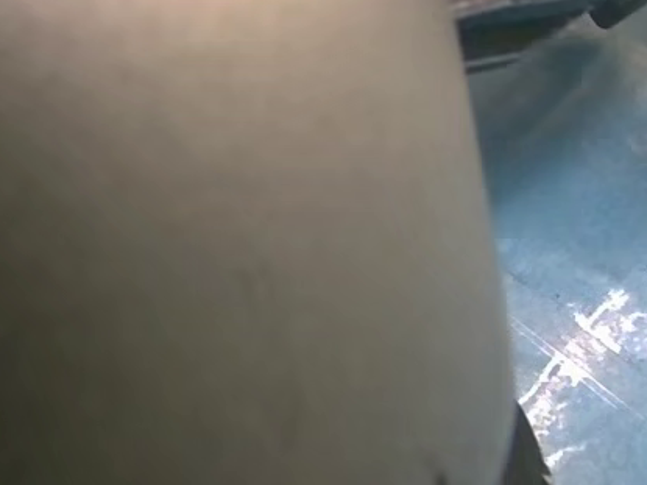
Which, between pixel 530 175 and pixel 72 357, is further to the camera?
pixel 530 175

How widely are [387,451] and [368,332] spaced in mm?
14

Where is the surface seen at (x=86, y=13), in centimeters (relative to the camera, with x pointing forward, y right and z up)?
(7.1, -2.9, 2.8)

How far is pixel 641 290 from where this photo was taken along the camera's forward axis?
0.362 ft

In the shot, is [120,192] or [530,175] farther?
[530,175]

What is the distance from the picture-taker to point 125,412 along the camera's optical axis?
0.06 m

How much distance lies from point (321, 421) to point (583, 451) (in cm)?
5.1

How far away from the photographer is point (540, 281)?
0.11 meters

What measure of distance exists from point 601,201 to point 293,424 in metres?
0.09

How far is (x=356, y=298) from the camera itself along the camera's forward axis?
0.248 ft

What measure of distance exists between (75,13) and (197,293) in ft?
0.12

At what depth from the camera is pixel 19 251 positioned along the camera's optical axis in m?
0.06

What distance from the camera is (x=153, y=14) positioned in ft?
0.25

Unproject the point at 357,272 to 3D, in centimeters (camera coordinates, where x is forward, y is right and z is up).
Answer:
(7.8, 0.4, -0.4)

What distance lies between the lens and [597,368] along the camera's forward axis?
0.10 meters

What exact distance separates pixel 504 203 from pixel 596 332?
0.095 ft

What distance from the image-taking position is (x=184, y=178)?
67mm

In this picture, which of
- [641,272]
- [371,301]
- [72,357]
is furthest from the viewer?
[641,272]

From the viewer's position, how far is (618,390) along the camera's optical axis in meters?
0.10

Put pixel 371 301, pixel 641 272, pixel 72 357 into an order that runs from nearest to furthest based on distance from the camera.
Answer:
pixel 72 357, pixel 371 301, pixel 641 272

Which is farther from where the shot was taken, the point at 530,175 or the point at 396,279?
the point at 530,175

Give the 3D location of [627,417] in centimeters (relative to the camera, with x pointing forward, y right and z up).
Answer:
(9.7, 4.6, -2.7)
